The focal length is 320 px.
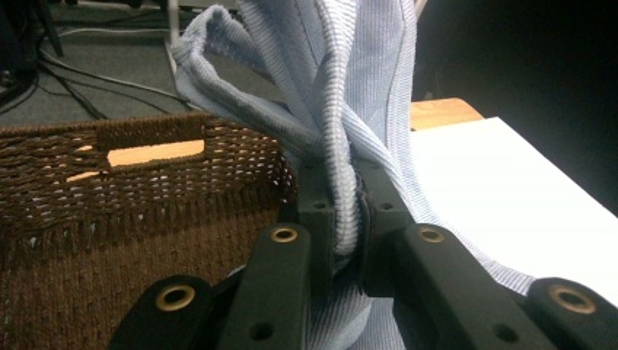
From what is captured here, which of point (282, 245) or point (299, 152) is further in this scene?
point (299, 152)

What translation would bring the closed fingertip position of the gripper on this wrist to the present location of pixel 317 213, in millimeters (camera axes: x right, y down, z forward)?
(-8, 3, -33)

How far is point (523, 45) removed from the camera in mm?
1033

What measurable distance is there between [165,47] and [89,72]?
15.89 inches

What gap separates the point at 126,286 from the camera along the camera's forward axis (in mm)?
271

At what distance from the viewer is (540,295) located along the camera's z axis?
59 mm

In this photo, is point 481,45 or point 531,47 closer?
point 531,47

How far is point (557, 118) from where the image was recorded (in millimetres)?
884

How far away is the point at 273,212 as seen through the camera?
362 millimetres

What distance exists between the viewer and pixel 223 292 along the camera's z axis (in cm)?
6.8

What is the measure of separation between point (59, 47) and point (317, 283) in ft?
5.163

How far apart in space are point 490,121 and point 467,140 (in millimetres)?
123

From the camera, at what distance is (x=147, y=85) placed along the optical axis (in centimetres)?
142.4

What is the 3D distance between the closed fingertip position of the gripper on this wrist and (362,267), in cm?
3.2

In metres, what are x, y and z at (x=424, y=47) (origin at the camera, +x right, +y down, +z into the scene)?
(0.568, -0.620, 1.526)

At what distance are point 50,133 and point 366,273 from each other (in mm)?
251

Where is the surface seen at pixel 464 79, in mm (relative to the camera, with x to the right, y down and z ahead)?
(650, -397, 1305)

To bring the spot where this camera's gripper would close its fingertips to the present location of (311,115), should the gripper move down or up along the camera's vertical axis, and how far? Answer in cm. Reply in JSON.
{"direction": "up", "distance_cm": 2.7}

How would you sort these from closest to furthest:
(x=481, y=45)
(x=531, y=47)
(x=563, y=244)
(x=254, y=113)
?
(x=254, y=113)
(x=563, y=244)
(x=531, y=47)
(x=481, y=45)

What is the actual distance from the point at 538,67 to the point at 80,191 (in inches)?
47.43

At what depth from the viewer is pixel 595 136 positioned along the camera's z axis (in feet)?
2.584

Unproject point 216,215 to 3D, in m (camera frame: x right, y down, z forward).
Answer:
(-0.098, 0.043, 0.340)

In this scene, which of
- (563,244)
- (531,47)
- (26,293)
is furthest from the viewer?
(531,47)

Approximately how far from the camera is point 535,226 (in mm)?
477

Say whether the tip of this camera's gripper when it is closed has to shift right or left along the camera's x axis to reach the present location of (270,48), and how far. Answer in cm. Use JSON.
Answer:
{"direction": "left", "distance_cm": 2.3}

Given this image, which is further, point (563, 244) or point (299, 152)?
point (563, 244)

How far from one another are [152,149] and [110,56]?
4.672 feet
